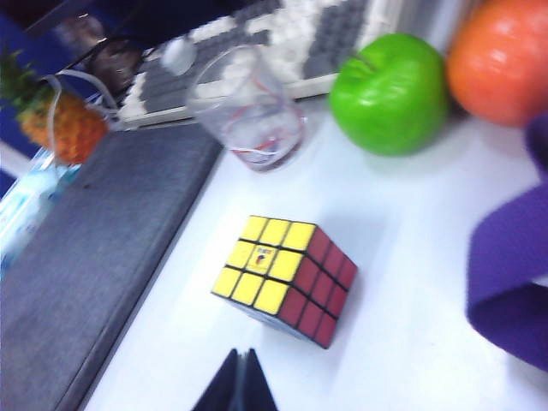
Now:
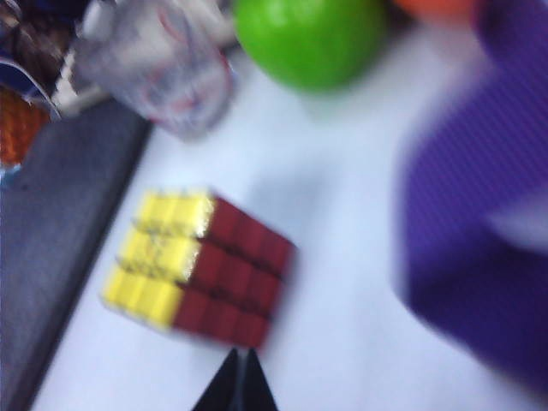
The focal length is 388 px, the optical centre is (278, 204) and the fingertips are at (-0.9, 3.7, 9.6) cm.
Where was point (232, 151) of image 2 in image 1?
[302, 186]
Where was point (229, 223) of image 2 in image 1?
[322, 246]
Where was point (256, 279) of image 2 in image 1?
[334, 289]
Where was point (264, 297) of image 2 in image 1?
[337, 304]
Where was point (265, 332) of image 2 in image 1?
[334, 330]
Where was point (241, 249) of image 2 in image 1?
[328, 266]
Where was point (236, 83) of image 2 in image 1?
[305, 131]
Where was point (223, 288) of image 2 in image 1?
[314, 294]
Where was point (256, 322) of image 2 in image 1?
[330, 322]
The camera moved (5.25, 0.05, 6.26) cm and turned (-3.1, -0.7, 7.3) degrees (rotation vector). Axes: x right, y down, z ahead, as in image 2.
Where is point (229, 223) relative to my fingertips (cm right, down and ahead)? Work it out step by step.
Same point in image 1: (322, 246)
Lens distortion: small
Corrected for the turn = (322, 246) rotated by (3.1, 0.7, -7.3) degrees = (330, 219)
Disparity in x = 330 − 229 = 101 px
Pixels from centre = 330 − 278 = 52 px
Depth = (focal length × move right − pixels from centre × move ahead) / disparity = (388 × 5.25 − 52 × 6.26) / 101 = (2037 − 325.52) / 101 = 1711.48 / 101 = 16.9 cm
Right of the camera = (x − centre x) × depth / focal length = (229 − 278) × 16.9 / 388 = -2.1 cm
Down from the camera = (y − centre y) × depth / focal length = (223 − 204) × 16.9 / 388 = 0.8 cm
Offset = (right, down, depth) − fingertips = (-2.1, 0.8, 16.9) − (-0.9, 3.7, 9.6) = (-1.2, -2.9, 7.3) cm
Between the fingers? no
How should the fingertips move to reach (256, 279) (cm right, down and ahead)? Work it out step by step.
Same point in image 1: (334, 289)
Lens distortion: small
Corrected for the turn = (334, 289) rotated by (3.1, 0.7, -7.3) degrees = (347, 259)
Disparity in x = 347 − 256 = 91 px
Pixels from centre = 347 − 278 = 69 px
Depth = (focal length × move right − pixels from centre × move ahead) / disparity = (388 × 5.25 − 69 × 6.26) / 91 = (2037 − 431.94) / 91 = 1605.06 / 91 = 17.6 cm
Right of the camera = (x − centre x) × depth / focal length = (256 − 278) × 17.6 / 388 = -1.0 cm
Down from the camera = (y − centre y) × depth / focal length = (279 − 204) × 17.6 / 388 = 3.4 cm
Offset = (right, down, depth) − fingertips = (-1.0, 3.4, 17.6) − (-0.9, 3.7, 9.6) = (-0.1, -0.3, 8.0) cm
Between the fingers? no
